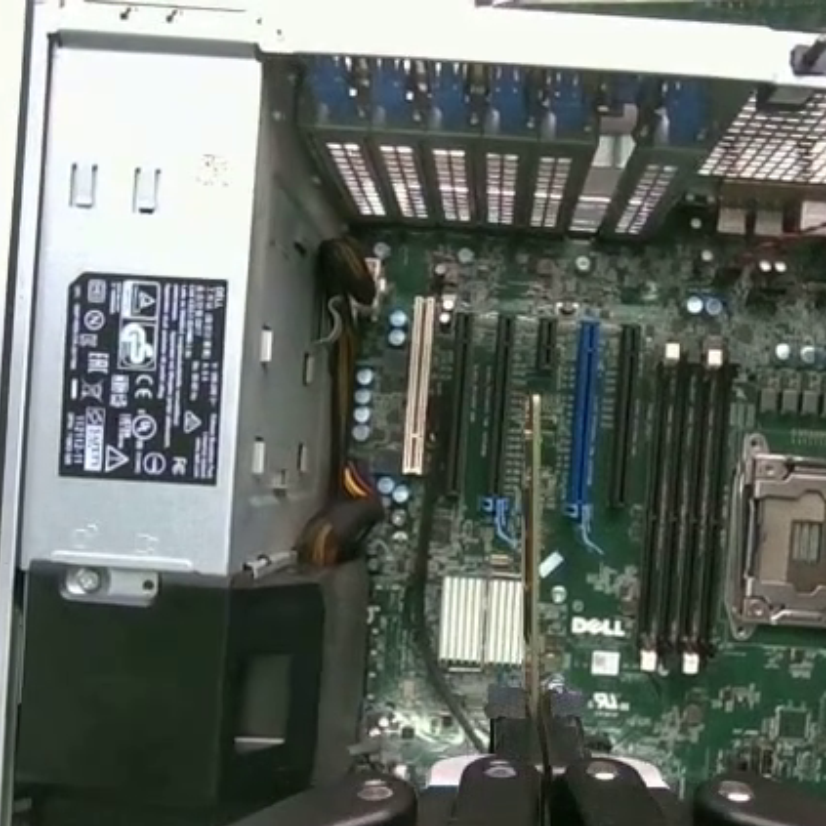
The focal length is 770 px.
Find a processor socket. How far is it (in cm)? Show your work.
Position in the image: (805, 561)
Opposite edges: (801, 625), (811, 457)
Apparent size = sqrt((811 - 801)**2 + (625 - 457)**2) = 168 px
Actual size ~ 8.3 cm
Depth = focal length * actual size / apparent size = 770 * 8.3 / 168 = 38.0 cm
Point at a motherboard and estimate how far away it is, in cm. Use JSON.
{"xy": [760, 479], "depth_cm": 38.0}
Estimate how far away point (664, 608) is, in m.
0.381
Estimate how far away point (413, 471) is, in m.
0.372
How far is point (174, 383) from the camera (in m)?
0.239
